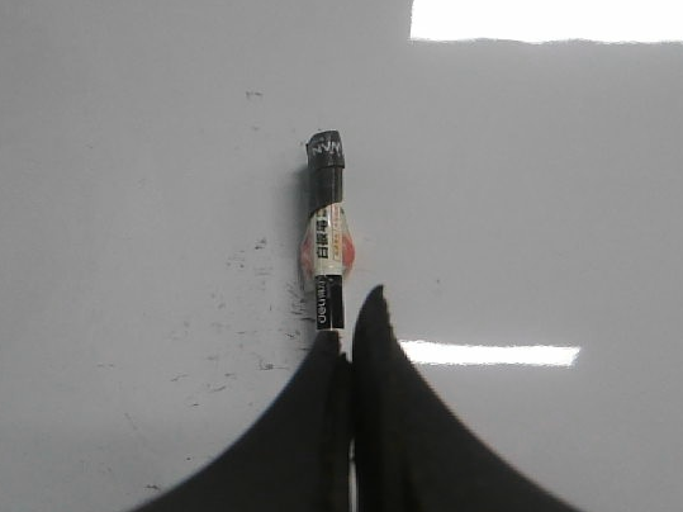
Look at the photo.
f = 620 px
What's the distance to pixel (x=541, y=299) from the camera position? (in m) Around 0.348m.
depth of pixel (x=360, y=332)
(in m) 0.117m from the camera.
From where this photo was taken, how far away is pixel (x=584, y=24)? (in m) It's about 0.382m away.
